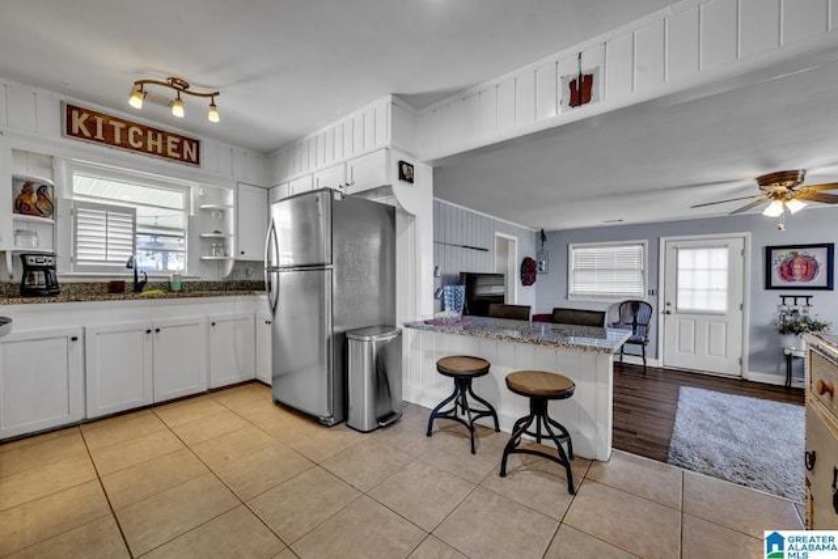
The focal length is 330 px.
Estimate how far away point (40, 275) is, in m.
2.441
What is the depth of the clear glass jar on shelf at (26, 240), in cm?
254.5
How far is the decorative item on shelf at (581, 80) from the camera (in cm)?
193.4
